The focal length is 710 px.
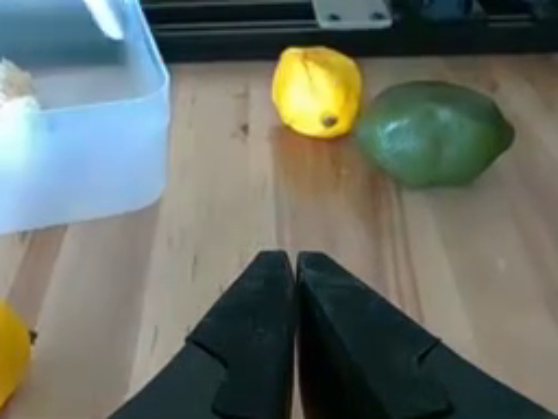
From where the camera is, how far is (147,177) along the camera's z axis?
0.341m

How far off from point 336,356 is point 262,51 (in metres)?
0.422

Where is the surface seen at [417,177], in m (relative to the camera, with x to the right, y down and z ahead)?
(0.068, -0.016, 0.355)

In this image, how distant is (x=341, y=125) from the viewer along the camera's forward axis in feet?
1.268

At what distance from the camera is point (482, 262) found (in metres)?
0.323

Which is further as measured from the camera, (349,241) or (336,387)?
(349,241)

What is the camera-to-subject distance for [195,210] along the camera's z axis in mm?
353

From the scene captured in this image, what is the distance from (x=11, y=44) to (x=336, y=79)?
0.222 metres

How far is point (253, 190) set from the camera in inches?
14.34

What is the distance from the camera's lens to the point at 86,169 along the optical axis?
1.060ft

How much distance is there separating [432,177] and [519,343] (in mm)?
98

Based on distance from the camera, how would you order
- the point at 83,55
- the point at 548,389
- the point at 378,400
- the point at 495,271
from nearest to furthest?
the point at 378,400, the point at 548,389, the point at 495,271, the point at 83,55

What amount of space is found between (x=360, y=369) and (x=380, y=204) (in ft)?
0.948

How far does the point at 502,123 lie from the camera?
13.76 inches

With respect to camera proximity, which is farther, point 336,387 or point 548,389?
point 548,389

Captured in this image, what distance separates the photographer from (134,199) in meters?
0.345

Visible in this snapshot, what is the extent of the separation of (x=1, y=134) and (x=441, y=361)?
26.9 cm

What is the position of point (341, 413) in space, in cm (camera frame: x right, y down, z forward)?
(0.7, 2.2, 7.8)

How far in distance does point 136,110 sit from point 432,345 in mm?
254

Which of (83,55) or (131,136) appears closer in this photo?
(131,136)

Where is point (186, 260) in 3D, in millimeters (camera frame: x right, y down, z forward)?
(-43, 23, 323)

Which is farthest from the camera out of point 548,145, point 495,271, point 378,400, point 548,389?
point 548,145

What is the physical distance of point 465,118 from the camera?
34.2cm
